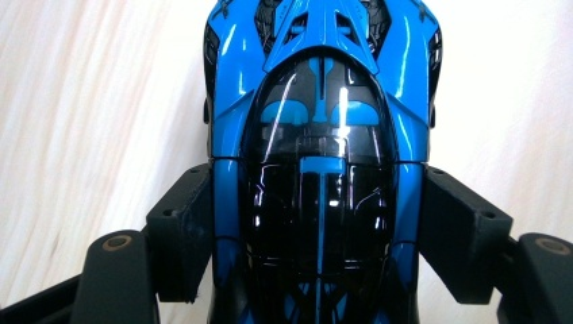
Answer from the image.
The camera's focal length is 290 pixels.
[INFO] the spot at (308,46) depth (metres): 0.07
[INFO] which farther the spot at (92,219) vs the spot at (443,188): spot at (92,219)
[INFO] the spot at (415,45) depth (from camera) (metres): 0.08
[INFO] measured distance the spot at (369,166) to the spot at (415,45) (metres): 0.03
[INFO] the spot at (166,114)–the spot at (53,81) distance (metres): 0.08
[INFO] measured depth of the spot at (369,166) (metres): 0.07
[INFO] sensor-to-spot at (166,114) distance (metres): 0.17
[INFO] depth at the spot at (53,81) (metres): 0.18
